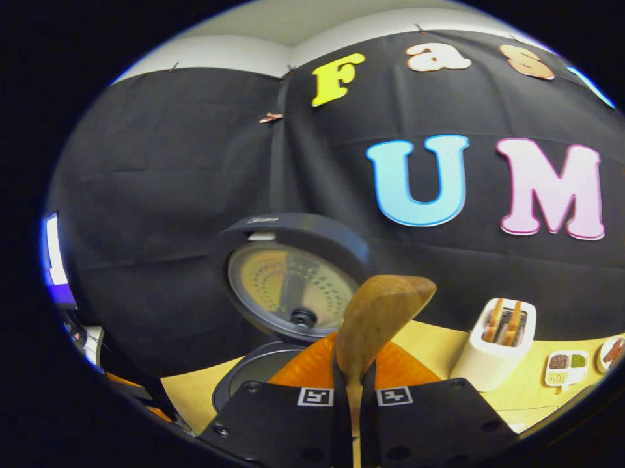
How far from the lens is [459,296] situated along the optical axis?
0.489 metres

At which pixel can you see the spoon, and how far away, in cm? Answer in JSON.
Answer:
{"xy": [383, 312], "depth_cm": 7.7}

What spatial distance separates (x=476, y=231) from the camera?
441 mm

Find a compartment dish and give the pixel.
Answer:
(566, 368)

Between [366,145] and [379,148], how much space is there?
5.1 cm

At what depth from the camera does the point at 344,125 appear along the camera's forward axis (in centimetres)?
67.3

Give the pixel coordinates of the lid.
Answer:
[289, 286]

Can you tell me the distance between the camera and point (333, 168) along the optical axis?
735 mm

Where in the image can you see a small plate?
(614, 351)

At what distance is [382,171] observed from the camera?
0.612 m

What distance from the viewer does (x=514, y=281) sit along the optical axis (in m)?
0.363

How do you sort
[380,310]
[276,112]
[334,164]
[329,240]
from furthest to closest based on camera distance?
[276,112], [334,164], [329,240], [380,310]

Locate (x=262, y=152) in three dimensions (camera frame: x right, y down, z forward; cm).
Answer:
(-26.7, -46.2, 96.5)

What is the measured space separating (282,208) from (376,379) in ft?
2.943

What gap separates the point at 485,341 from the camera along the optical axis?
8.76 inches

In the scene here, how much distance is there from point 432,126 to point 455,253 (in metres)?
0.444

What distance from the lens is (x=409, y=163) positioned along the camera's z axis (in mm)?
550

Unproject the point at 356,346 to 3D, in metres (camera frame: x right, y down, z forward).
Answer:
(0.018, 0.058, 0.081)

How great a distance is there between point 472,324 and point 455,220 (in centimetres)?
39.6

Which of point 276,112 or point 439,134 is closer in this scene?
point 439,134

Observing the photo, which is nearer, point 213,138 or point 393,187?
point 393,187

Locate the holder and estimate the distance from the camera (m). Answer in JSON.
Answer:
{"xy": [497, 354], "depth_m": 0.171}
